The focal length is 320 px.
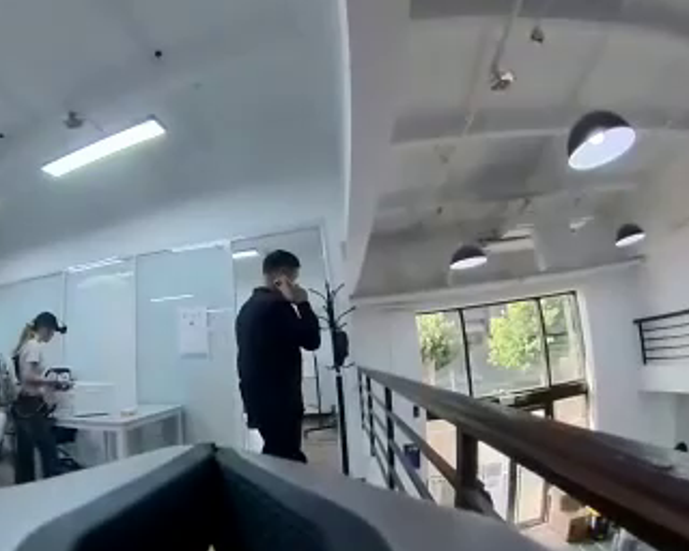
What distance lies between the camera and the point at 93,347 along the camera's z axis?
2.87m

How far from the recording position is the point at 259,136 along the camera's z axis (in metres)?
3.51

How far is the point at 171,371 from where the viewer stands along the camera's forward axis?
2.87m

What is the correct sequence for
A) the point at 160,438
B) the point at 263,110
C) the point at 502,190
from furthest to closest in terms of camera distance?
the point at 502,190, the point at 263,110, the point at 160,438

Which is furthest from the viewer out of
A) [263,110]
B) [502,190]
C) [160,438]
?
[502,190]

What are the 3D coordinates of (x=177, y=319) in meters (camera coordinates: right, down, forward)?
(-1.672, 0.454, 2.996)

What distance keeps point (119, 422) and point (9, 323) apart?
3.17 meters

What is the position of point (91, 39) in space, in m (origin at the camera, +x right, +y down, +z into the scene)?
(-1.934, -2.131, 1.878)

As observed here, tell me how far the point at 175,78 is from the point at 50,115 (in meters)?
1.47

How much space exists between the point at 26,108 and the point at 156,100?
1.44 meters

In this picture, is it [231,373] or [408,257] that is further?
[408,257]

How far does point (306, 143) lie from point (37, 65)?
9.353 ft

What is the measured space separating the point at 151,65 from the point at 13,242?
3.52 metres

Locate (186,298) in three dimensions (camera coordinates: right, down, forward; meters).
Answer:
(-1.595, 0.227, 3.055)

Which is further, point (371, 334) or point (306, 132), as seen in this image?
point (371, 334)

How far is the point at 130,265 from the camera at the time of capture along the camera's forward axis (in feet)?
10.24

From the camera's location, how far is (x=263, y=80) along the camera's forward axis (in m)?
2.92

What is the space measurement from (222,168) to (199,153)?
0.40m

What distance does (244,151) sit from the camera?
3.46m

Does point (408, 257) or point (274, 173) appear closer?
point (274, 173)

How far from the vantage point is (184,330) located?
116.87 inches

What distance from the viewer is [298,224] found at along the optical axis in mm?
3265

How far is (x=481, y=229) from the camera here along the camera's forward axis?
21.236 feet
